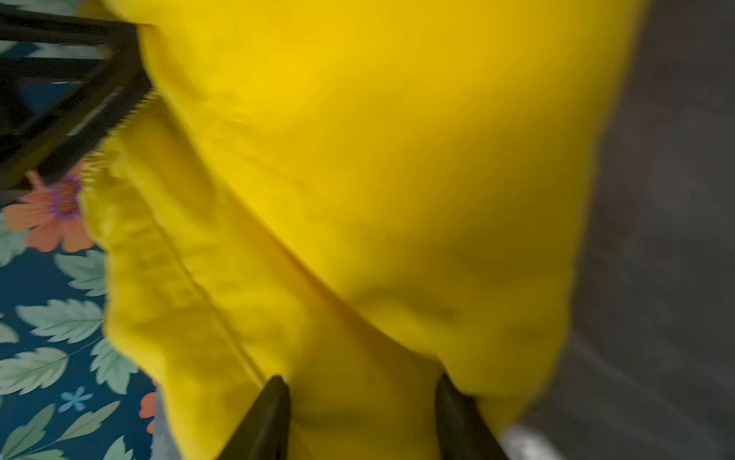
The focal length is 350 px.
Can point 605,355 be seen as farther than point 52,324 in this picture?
No

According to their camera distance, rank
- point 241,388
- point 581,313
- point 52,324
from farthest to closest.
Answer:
point 52,324 > point 241,388 > point 581,313

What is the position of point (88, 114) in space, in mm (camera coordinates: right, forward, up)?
(-118, 142, 46)

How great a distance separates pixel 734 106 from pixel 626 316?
4.3 cm

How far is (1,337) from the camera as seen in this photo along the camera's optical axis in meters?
0.329

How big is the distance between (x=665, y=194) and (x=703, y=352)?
2.9 centimetres

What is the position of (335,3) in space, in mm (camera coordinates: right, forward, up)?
(-6, 63, 40)

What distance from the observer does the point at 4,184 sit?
129mm

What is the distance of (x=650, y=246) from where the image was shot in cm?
7.5

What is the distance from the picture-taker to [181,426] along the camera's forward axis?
116mm

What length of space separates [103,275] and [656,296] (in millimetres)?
439

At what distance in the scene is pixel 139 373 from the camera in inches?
16.52

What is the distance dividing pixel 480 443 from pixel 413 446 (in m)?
0.022

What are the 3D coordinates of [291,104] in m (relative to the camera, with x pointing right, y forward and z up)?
(-0.017, 0.078, 0.027)

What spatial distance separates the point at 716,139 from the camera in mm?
66

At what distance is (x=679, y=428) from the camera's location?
7.6cm

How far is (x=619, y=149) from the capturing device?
0.248 ft

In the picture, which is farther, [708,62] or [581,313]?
[581,313]

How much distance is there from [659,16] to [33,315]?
47.7 cm

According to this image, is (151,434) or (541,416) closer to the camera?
(541,416)

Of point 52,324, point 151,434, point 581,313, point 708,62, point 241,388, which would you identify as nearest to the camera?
point 708,62

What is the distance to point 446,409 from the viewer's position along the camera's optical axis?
8.7cm
